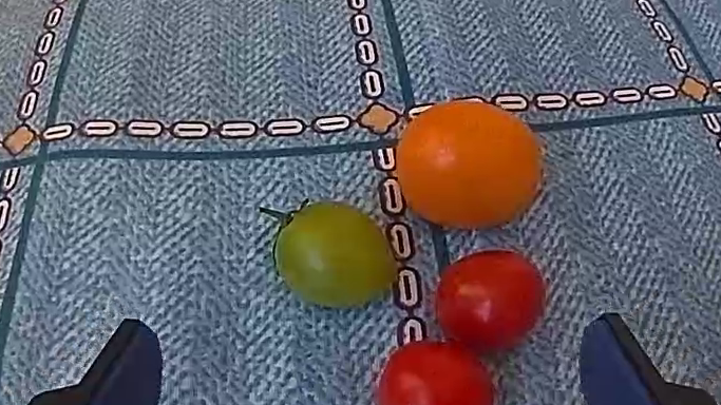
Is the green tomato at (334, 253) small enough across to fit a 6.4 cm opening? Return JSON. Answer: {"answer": true}
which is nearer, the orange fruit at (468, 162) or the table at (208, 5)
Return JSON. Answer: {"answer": "orange fruit"}
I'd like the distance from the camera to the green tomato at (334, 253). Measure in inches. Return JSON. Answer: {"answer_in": 6.4}
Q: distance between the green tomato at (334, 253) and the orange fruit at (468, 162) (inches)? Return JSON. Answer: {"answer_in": 1.7}
